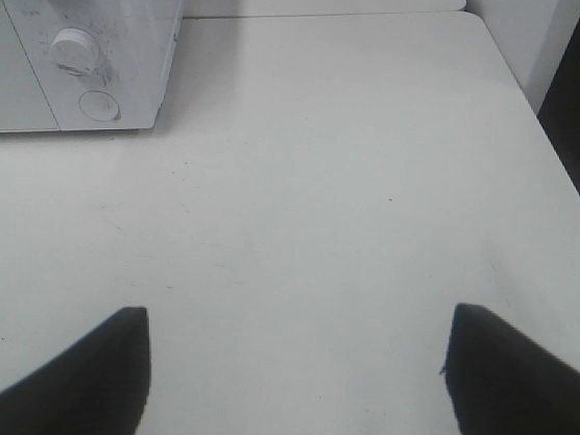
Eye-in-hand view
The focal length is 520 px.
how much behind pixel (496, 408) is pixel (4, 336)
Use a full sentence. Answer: The distance from the camera to pixel (4, 336) exceeds that to pixel (496, 408) by 301 mm.
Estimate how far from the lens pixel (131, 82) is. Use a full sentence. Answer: The scene depth at pixel (131, 82) is 485 mm.
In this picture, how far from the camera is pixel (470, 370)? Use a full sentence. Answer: Looking through the camera, pixel (470, 370) is about 108 mm away.
